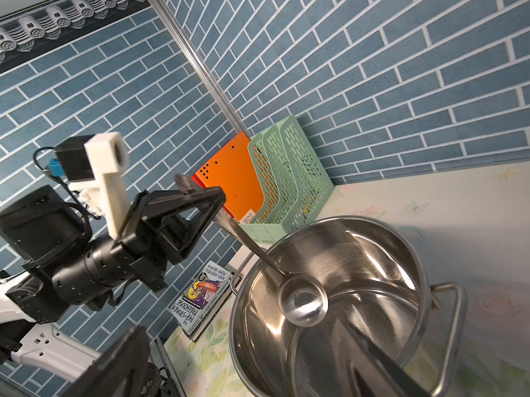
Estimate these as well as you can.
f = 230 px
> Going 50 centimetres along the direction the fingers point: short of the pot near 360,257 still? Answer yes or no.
no
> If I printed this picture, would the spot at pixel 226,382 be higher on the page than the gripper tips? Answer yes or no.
no
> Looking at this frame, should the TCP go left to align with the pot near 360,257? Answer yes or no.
no
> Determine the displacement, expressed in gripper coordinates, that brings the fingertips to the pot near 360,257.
right by 21.4 centimetres, down by 16.6 centimetres and forward by 25.0 centimetres
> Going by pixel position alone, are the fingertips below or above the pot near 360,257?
below
